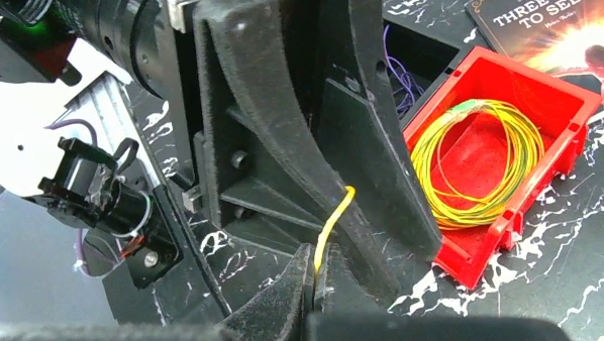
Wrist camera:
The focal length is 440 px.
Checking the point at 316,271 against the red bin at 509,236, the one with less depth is the point at 316,271.
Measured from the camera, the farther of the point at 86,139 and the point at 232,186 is the point at 86,139.
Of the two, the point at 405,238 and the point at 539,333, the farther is the point at 405,238.
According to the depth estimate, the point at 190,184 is 7 inches from the camera.
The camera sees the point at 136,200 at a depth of 22 inches.
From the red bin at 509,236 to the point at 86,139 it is 26 inches.
